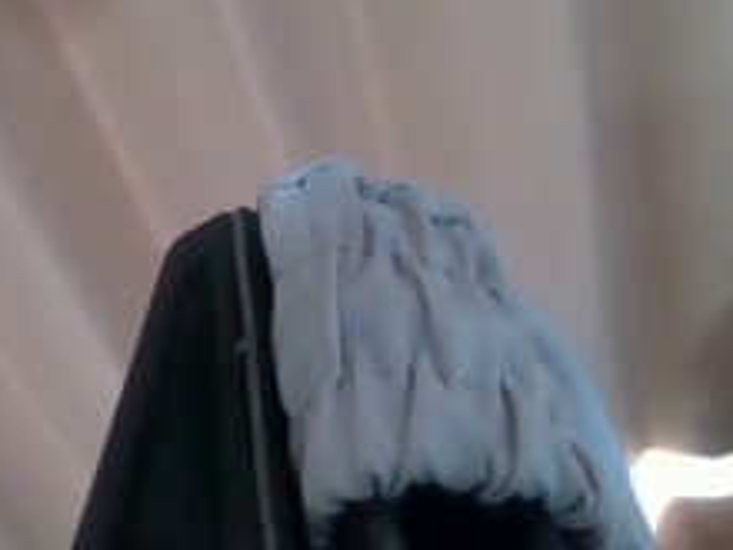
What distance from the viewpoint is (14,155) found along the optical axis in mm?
664

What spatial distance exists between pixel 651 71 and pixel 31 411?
21.42 inches

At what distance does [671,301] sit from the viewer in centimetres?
104.0

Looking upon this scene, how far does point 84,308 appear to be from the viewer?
29.02 inches

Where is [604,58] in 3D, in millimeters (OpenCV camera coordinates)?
(171, -162, 844)

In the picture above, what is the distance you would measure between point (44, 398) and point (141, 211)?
166 millimetres

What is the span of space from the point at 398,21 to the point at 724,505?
690 millimetres

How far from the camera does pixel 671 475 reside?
1203mm

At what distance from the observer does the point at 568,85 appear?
2.756 ft

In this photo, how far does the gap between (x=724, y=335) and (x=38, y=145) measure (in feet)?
2.336

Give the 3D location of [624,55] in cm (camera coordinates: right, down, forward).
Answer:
(18.8, -16.5, 85.3)

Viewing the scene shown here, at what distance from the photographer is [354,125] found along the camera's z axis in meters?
0.795

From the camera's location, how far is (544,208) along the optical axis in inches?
35.49

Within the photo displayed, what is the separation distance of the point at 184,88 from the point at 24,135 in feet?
0.361

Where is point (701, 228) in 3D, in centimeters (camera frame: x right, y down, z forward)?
(28.7, -4.1, 100.6)

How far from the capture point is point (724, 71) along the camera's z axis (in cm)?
91.9

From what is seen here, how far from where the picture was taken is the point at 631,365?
1063 mm
